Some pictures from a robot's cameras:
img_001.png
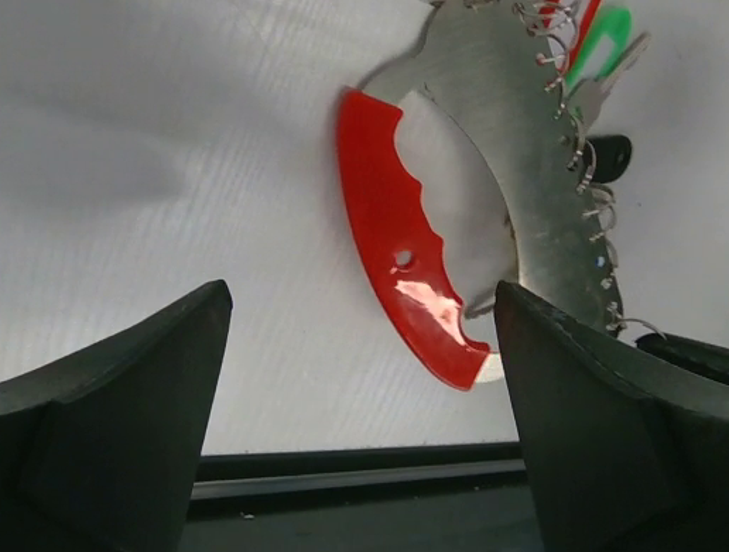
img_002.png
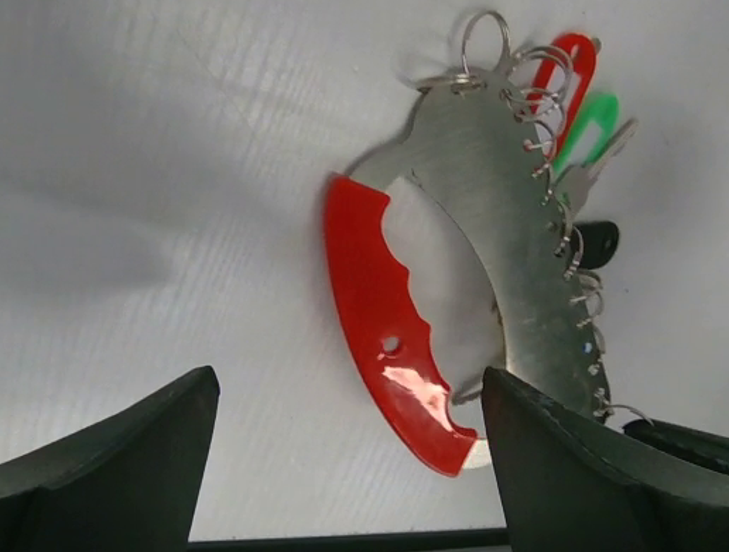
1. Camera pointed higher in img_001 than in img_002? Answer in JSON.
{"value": "no"}
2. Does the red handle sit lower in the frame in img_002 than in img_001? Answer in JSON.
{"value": "yes"}
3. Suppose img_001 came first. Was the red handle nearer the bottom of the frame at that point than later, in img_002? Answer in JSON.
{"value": "no"}
